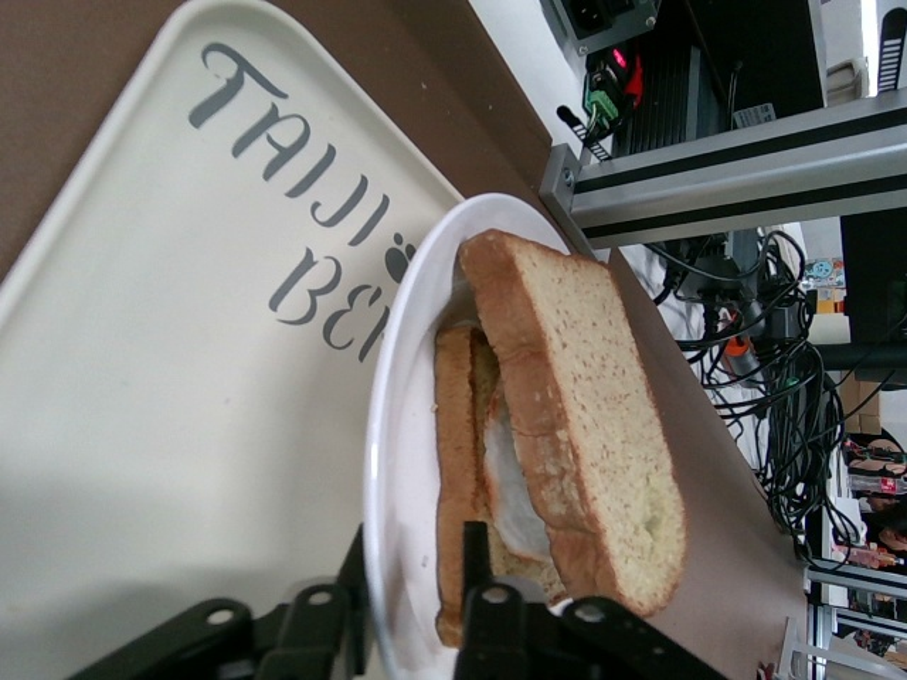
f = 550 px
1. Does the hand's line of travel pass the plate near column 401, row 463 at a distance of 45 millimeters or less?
yes
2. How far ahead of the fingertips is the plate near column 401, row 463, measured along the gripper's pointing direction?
about 11 millimeters
